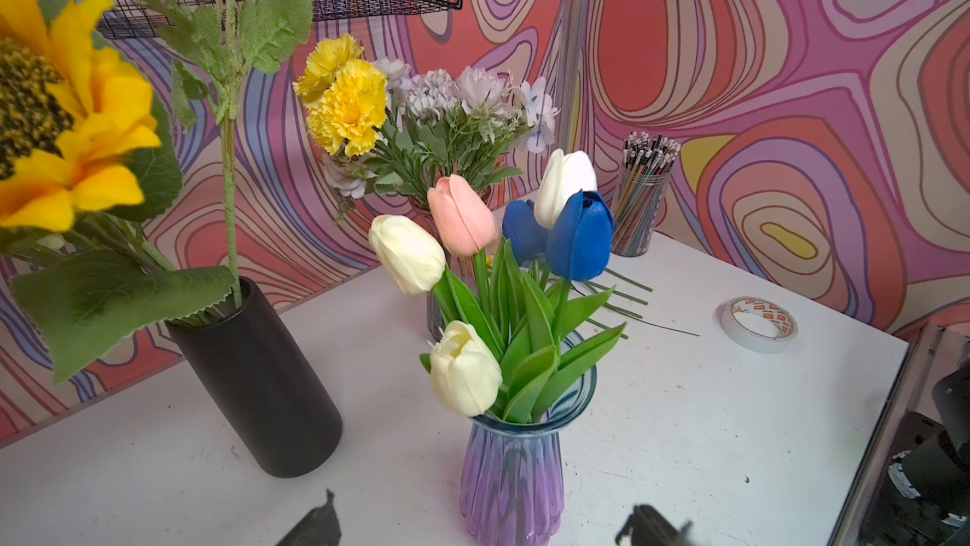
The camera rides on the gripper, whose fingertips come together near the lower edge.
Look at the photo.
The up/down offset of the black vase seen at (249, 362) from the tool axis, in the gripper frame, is 8.5 centimeters down.
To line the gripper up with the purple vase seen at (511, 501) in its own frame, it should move 2.6 centimeters to the right and 16.4 centimeters down.
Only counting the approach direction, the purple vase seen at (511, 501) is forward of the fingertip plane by 13.9 centimeters.
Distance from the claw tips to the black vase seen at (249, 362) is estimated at 29.9 centimeters.
